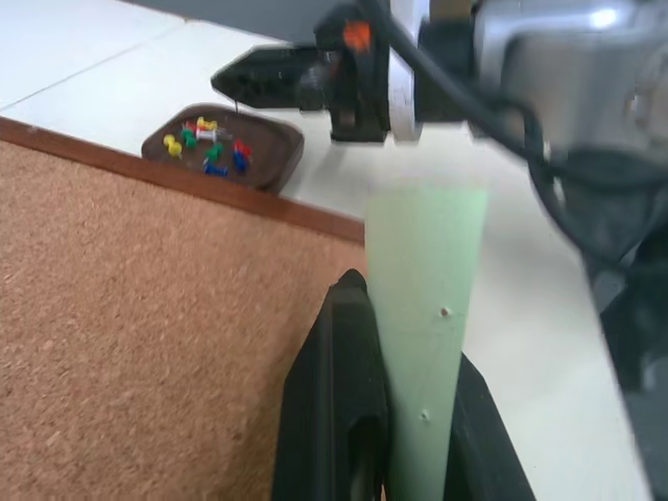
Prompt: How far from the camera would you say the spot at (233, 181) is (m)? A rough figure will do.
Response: 0.23

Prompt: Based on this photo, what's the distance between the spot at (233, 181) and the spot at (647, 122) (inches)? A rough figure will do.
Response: 8

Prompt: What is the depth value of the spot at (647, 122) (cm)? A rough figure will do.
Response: 16

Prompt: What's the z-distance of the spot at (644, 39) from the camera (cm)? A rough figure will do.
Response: 15

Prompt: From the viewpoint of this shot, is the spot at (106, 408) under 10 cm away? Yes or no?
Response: No.

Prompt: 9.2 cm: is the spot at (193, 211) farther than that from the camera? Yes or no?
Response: Yes.

